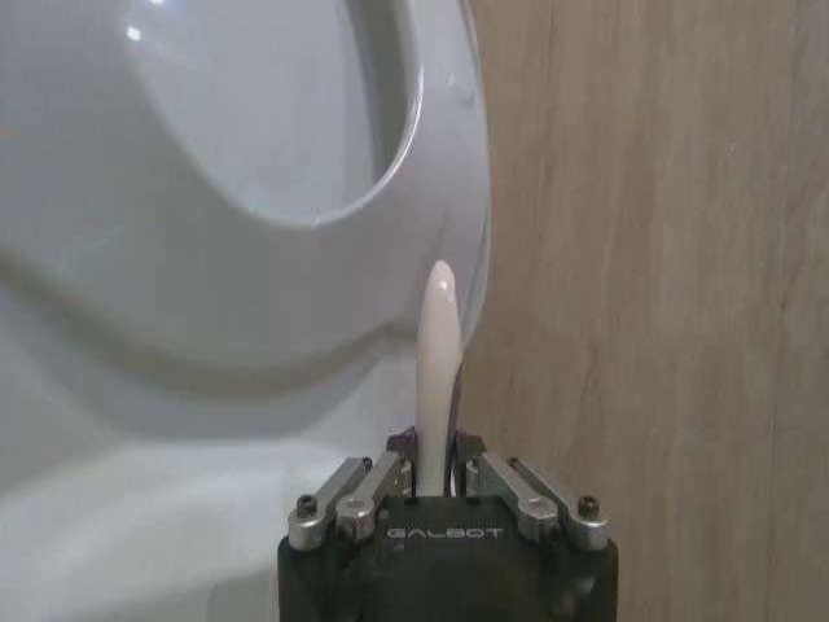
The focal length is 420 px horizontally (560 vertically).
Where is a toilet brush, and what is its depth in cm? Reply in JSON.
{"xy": [438, 371], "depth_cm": 19.7}
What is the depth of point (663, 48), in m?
0.577
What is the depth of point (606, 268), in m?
0.609
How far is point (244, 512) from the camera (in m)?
0.240
